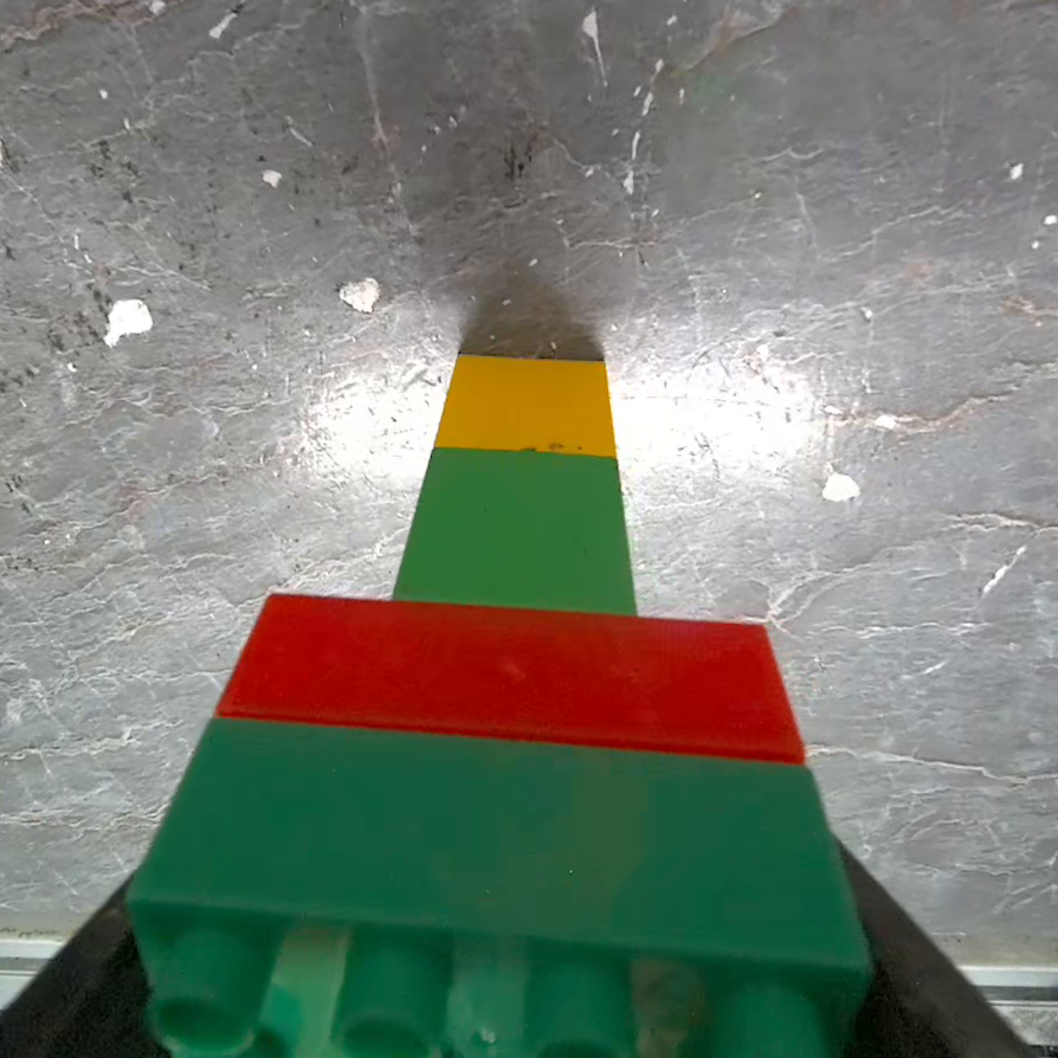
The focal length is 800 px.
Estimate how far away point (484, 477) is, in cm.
13.0
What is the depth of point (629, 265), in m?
0.160
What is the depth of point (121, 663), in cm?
21.4
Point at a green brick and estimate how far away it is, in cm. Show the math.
Position in the image: (516, 529)
Edges: (413, 521), (626, 536)
Size in the image = √((626 - 413)² + (536 - 521)²) = 214 px
Physical size ≈ 3.2 cm
Depth = focal length × physical size / size in the image = 800 × 3.2 / 214 = 12.0 cm
